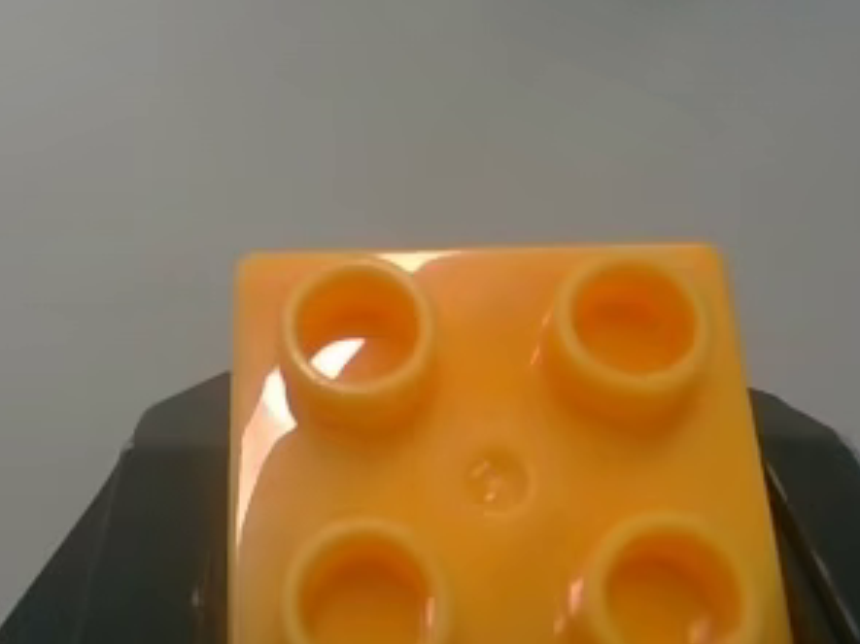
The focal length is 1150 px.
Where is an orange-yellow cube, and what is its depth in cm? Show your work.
Pixel: (505, 534)
Edge pixels: (230, 512), (764, 503)
Size in pixels = sqrt((764 - 230)^2 + (512 - 503)^2) = 534 px
True size ≈ 3.3 cm
Distance = focal length * true size / size in pixels = 1150 * 3.3 / 534 = 7.1 cm
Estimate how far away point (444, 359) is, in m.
0.076
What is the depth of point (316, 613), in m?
0.069
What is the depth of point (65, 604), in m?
0.067
